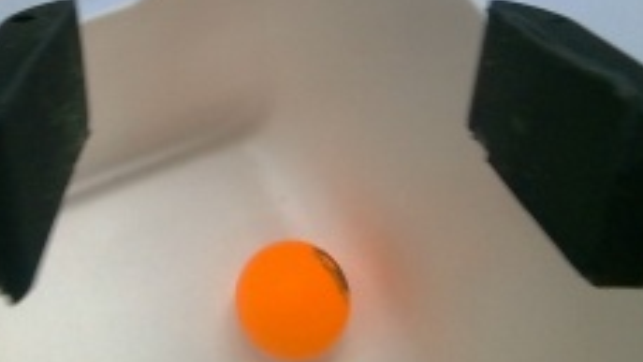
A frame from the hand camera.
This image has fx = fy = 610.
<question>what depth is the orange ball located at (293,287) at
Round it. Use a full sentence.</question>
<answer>From the lens, the orange ball located at (293,287) is about 22 cm away.</answer>
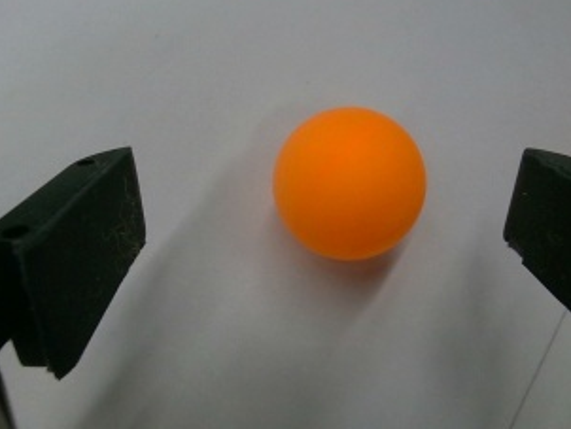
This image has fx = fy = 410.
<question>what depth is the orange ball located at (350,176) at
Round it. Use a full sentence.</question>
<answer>From the lens, the orange ball located at (350,176) is about 9 cm away.</answer>
